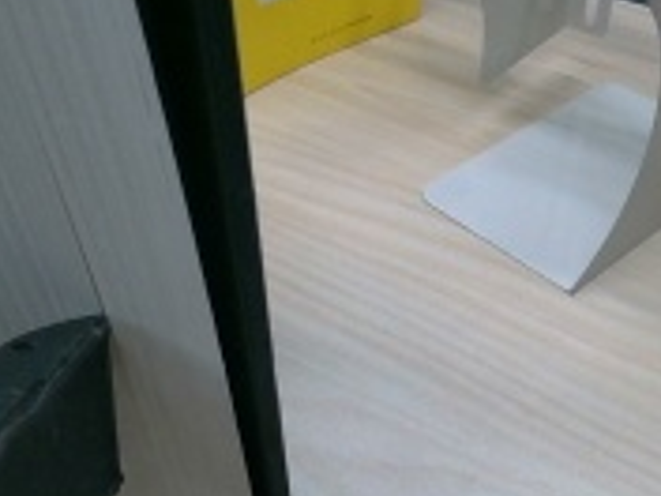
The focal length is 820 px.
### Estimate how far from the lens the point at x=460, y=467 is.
24.3cm.

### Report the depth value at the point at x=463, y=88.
41.2cm.

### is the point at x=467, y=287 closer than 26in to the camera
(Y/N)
Y.

